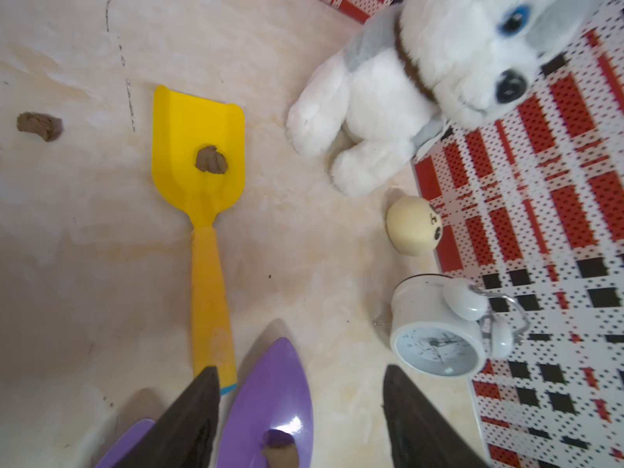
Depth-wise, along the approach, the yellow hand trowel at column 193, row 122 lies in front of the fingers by 16.0 centimeters.
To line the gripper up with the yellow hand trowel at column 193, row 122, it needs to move 8.4 centimeters to the left.
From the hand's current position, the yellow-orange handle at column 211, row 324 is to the left.
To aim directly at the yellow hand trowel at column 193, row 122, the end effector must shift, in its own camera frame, up.
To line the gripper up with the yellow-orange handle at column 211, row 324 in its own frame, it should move 5.6 centimeters to the left and 3.7 centimeters down.
